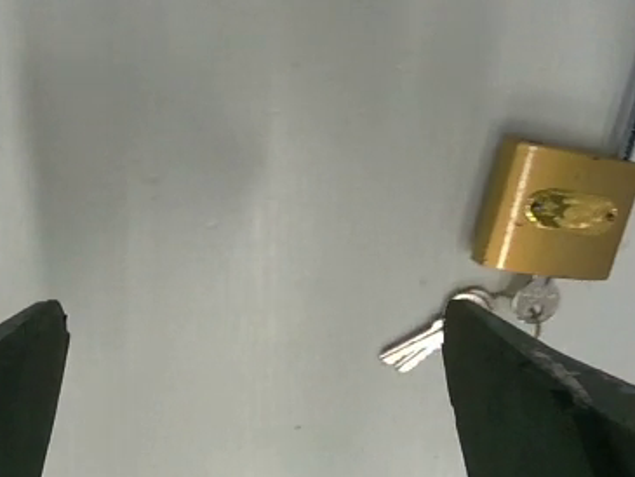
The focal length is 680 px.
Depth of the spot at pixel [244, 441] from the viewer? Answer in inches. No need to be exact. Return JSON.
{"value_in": 10}
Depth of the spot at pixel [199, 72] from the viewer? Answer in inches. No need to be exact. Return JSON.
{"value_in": 8}
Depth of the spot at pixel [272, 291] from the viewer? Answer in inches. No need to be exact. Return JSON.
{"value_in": 9}
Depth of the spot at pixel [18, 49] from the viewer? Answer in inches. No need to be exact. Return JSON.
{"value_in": 7}
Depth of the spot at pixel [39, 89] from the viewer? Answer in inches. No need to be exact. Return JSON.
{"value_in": 7}
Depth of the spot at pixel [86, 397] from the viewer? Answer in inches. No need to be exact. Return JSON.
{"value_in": 9}
